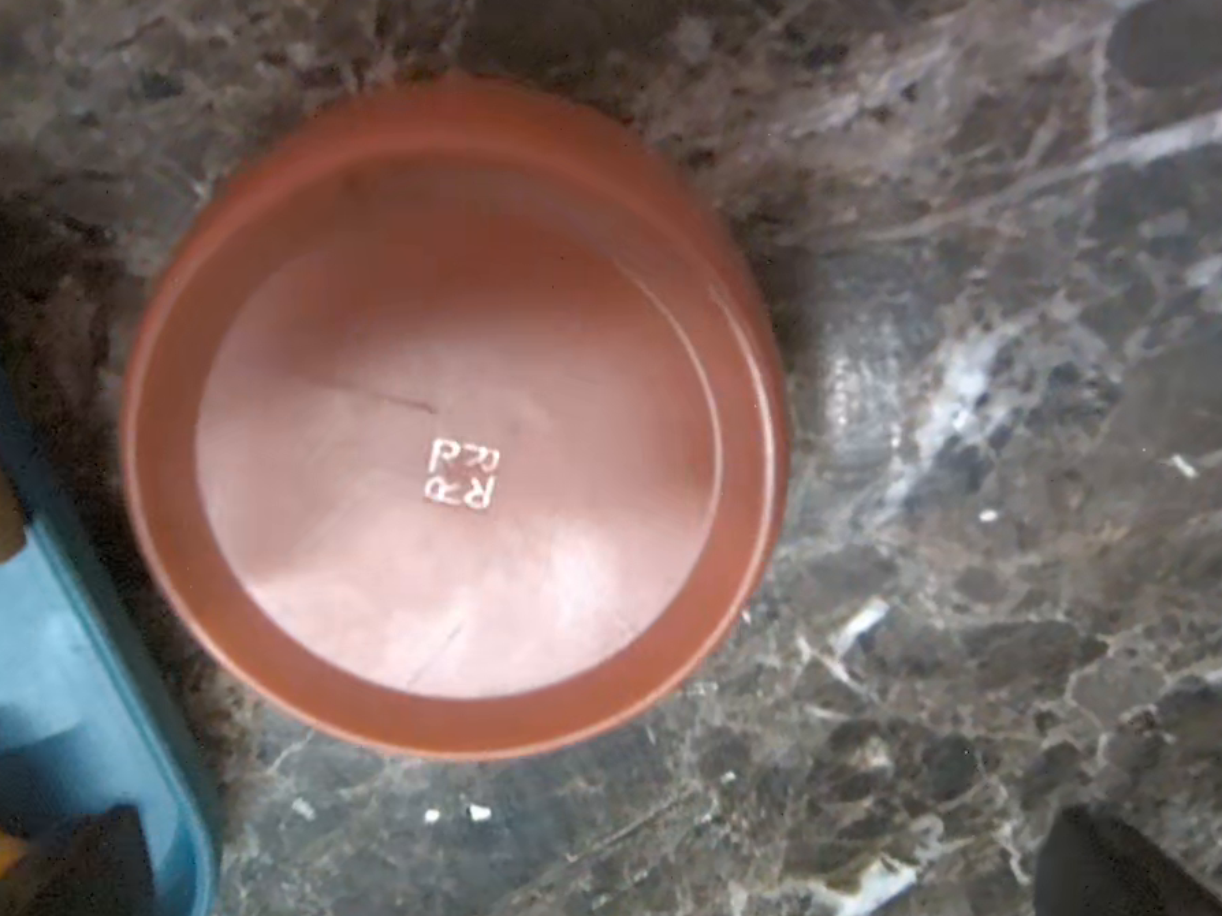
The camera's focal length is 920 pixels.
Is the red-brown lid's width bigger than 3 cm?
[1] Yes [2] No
[1] Yes
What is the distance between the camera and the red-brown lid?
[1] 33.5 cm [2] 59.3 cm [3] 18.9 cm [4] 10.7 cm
[4] 10.7 cm
